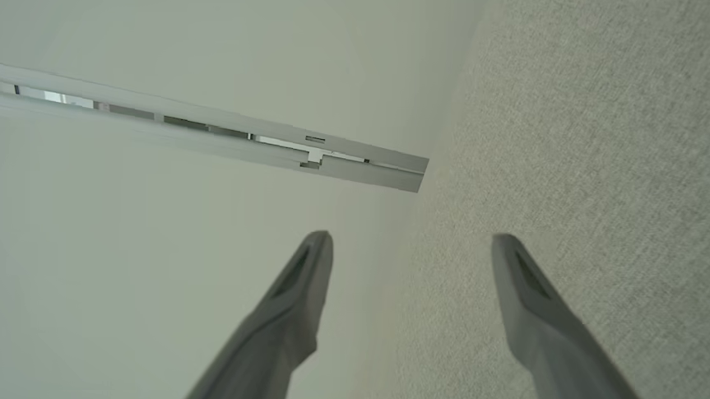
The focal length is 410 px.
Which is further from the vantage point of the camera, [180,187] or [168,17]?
[180,187]

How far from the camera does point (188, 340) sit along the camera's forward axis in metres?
0.965

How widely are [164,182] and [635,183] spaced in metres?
0.777

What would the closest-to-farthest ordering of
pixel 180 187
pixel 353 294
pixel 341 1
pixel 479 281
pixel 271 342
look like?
1. pixel 271 342
2. pixel 479 281
3. pixel 341 1
4. pixel 180 187
5. pixel 353 294

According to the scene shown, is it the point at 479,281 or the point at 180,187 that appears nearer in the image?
the point at 479,281

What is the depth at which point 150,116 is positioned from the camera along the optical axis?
2.384 feet

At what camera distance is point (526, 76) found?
0.819 feet

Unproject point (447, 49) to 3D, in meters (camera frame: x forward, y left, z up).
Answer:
(0.673, -0.155, 0.251)

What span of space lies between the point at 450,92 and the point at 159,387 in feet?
3.190

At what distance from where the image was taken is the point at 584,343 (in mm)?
69

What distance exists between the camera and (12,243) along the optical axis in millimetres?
817

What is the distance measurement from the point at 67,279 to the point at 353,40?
738 mm

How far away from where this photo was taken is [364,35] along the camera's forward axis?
664 millimetres

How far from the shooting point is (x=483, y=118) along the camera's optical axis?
30.1 cm

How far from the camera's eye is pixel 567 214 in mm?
188

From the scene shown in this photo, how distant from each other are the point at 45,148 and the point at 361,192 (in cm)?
54.7

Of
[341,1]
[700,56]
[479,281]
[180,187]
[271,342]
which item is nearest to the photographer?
[271,342]

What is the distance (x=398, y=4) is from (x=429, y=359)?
0.545 m

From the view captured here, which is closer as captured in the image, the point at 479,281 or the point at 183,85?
the point at 479,281

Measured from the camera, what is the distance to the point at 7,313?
2.960 feet

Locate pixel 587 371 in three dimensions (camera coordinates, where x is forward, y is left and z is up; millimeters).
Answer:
(64, -40, -29)

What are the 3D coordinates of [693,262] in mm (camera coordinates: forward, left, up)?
(124, -114, -21)

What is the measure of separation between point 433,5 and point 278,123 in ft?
1.069
